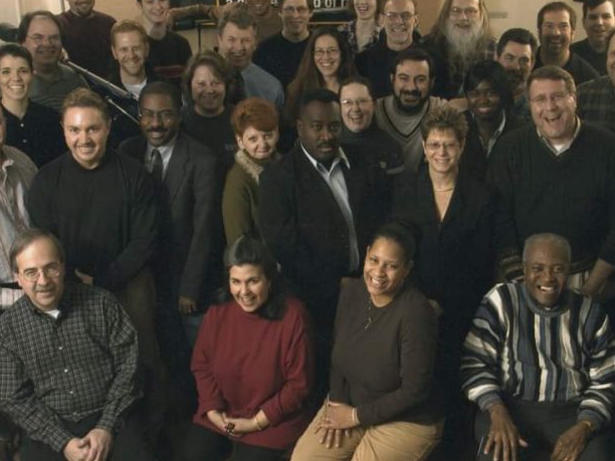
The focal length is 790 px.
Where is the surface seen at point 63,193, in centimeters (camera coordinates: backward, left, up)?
(-288, 87, 13)

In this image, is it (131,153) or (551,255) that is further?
(131,153)

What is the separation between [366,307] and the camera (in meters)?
2.67

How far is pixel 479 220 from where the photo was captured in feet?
9.44

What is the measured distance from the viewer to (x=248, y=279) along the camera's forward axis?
264cm

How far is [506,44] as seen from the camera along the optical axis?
3715 mm

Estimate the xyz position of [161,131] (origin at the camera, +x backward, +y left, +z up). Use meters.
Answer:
(-3.05, 0.56, 0.38)

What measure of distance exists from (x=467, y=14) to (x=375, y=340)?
7.37ft

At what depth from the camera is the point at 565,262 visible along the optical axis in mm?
2545

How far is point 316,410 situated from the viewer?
290 cm

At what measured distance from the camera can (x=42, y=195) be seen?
2.89 m

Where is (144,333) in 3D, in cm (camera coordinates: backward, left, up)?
(-313, 64, -41)

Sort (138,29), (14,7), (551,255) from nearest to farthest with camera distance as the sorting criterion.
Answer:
1. (551,255)
2. (138,29)
3. (14,7)

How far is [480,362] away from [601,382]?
1.32ft

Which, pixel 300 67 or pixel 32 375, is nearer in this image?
pixel 32 375

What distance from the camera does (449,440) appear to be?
10.4 ft

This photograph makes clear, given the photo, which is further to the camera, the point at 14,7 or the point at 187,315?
the point at 14,7

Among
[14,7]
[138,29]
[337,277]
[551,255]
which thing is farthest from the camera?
[14,7]

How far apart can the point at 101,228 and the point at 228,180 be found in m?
0.51

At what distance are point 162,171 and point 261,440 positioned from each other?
3.59 ft

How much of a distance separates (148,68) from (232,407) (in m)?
1.94

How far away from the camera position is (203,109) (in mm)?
3433

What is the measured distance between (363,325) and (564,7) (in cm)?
228
